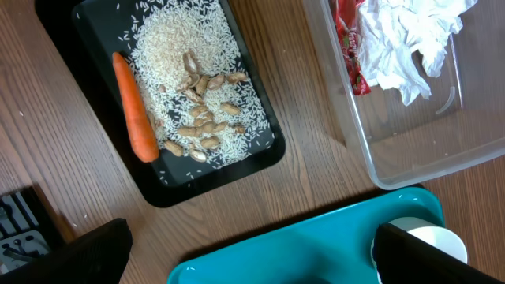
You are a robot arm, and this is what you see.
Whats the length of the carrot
134 mm
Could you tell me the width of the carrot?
22 mm
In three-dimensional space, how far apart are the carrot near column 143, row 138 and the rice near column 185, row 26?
141 mm
